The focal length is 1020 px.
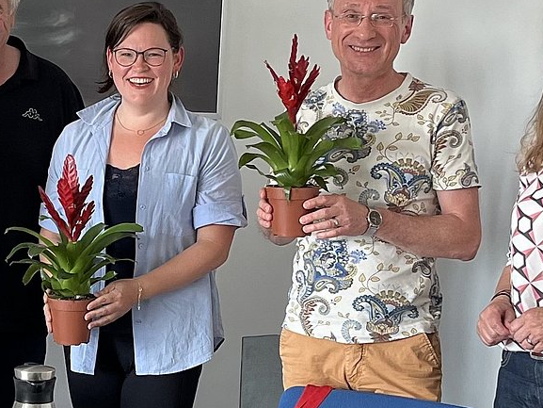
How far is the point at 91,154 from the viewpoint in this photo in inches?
108

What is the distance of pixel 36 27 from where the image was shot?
12.8 feet

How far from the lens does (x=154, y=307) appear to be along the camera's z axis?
272 centimetres

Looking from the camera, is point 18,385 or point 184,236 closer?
point 18,385

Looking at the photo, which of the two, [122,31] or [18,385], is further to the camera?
[122,31]

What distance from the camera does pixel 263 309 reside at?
4.38 meters

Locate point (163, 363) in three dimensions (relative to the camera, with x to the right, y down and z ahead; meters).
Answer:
(-0.28, 0.42, 2.68)

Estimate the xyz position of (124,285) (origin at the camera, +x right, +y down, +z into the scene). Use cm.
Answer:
(-37, 20, 258)

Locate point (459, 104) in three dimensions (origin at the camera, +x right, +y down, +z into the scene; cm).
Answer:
(49, -26, 267)

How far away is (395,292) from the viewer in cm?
263

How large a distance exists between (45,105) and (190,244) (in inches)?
28.5

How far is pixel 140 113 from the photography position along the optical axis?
9.11ft

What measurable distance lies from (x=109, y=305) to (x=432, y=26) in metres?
2.11

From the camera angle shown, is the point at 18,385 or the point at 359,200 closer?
the point at 18,385

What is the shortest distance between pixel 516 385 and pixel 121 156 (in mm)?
1171

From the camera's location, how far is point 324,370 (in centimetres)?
268

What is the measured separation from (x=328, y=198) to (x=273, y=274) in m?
1.93

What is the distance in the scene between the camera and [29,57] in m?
3.19

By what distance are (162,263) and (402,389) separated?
71 cm

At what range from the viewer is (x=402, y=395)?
104 inches

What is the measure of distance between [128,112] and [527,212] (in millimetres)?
1093
